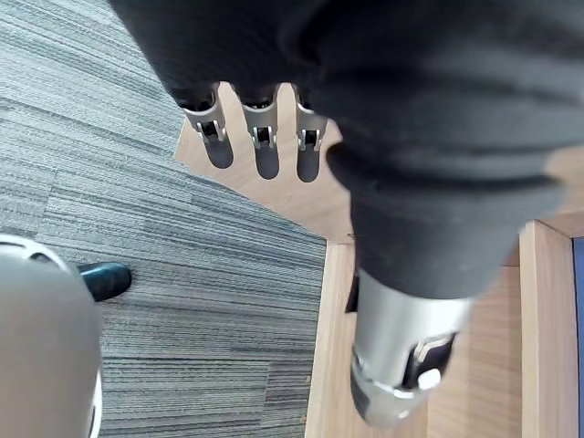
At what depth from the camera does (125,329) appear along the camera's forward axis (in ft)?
1.640

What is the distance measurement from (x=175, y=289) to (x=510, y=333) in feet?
2.423

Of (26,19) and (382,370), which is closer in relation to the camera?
(382,370)

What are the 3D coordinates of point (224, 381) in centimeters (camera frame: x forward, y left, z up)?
(57.3, 15.4, -32.0)

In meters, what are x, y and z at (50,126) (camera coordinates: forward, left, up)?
(0.490, 0.442, 0.179)

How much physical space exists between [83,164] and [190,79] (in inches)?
22.38

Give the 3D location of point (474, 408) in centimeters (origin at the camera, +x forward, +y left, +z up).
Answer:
(65.3, -41.5, -42.8)

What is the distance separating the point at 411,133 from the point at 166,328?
60.3 cm

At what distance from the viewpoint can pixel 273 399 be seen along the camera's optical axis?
61.9cm

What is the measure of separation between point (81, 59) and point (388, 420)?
73.6 cm

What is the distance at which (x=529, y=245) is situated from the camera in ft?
1.165

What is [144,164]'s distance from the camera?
55.7 cm

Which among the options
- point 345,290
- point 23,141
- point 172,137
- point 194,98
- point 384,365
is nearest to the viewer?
point 384,365

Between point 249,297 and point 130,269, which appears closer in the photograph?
point 130,269

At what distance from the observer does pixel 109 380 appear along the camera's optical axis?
47.7 centimetres

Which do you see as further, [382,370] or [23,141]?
[23,141]

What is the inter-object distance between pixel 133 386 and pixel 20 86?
0.564m

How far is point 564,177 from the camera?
0.880ft

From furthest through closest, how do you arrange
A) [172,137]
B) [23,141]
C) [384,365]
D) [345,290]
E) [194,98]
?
[345,290] > [172,137] > [23,141] > [194,98] > [384,365]

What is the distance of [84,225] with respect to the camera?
19.36 inches

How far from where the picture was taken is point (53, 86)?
500 mm

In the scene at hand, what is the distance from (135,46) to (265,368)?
74.9 cm

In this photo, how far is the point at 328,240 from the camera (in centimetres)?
70.8
